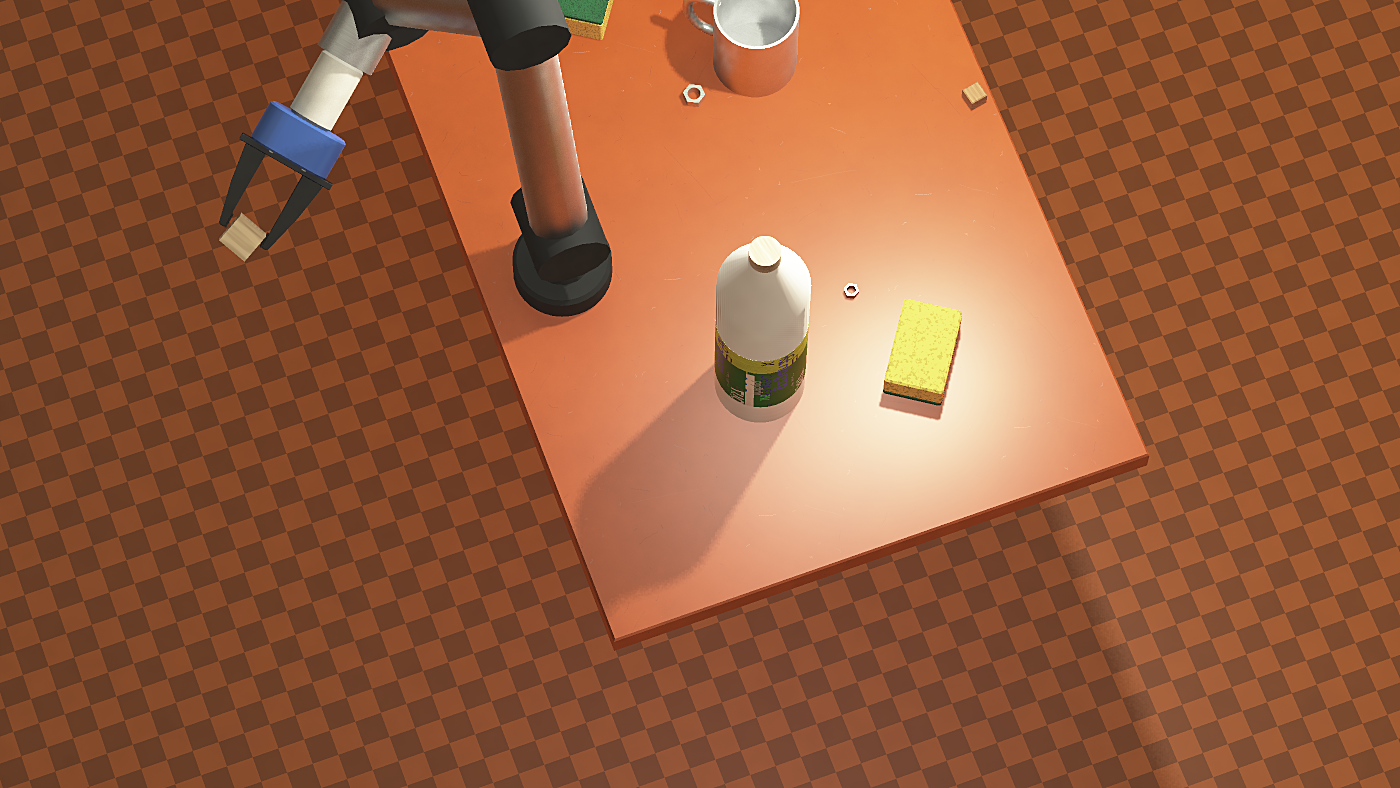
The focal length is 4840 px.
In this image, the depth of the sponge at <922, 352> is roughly 4.67 m.
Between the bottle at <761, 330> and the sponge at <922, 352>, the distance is 0.26 m.
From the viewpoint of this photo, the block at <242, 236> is 4.39 m away.
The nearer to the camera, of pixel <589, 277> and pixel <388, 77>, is pixel <589, 277>.
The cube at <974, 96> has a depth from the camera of 4.79 m.
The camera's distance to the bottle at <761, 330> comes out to 4.47 m.
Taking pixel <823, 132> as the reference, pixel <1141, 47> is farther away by 0.93 m.
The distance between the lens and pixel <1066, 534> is 5.50 m.
